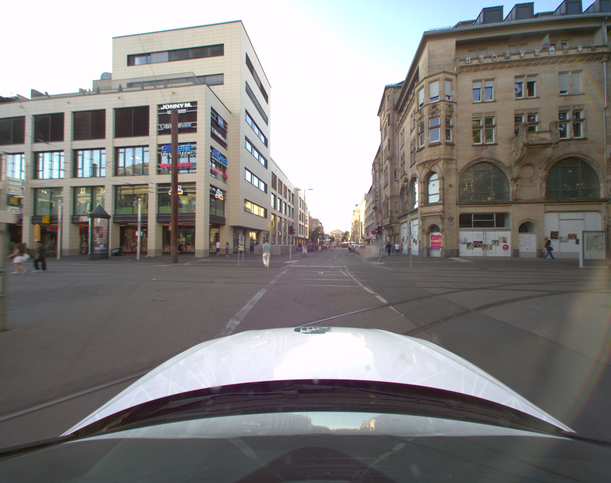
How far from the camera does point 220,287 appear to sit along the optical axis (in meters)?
8.40

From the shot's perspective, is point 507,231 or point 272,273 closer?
point 272,273

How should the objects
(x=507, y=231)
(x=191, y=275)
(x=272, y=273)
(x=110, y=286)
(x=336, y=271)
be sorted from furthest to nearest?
(x=507, y=231) > (x=336, y=271) > (x=272, y=273) > (x=191, y=275) > (x=110, y=286)

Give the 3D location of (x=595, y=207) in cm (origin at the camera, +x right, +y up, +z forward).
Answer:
(2474, 277, 1979)

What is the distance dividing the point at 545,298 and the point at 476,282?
9.82 ft

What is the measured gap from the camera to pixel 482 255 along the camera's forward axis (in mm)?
21073

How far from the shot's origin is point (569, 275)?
40.9 ft

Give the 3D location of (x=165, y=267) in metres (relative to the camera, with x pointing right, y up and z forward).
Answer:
(-9.72, -1.83, 15.40)

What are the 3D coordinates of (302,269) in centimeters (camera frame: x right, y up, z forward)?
(-47, -187, 1462)

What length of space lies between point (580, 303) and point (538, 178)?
2041 cm

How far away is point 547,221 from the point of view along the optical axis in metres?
20.4

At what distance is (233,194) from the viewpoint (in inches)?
1179

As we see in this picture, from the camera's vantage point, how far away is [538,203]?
20258 millimetres

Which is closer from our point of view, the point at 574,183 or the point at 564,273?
the point at 564,273

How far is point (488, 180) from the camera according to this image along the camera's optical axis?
21.2 m

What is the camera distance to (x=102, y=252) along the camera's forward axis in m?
22.5

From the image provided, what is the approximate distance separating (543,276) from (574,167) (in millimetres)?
16072

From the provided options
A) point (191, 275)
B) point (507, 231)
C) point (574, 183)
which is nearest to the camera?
point (191, 275)

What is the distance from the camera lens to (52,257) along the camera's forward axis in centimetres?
2424

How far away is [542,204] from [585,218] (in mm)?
3693

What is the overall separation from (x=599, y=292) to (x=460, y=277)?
428 centimetres

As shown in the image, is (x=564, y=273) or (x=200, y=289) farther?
(x=564, y=273)

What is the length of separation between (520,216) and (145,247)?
42.4 metres
